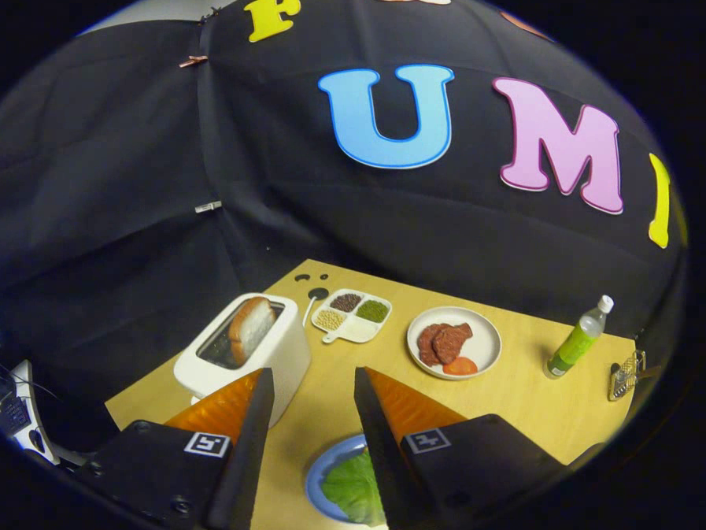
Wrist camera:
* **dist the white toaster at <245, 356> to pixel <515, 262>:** 59.8 centimetres
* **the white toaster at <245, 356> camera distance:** 27.2 centimetres
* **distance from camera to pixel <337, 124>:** 55.1 centimetres
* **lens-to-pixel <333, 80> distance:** 47.7 centimetres
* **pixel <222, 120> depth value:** 64.5 centimetres
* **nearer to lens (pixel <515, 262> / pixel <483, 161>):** Pixel <483, 161>
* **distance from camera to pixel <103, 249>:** 47.3 centimetres
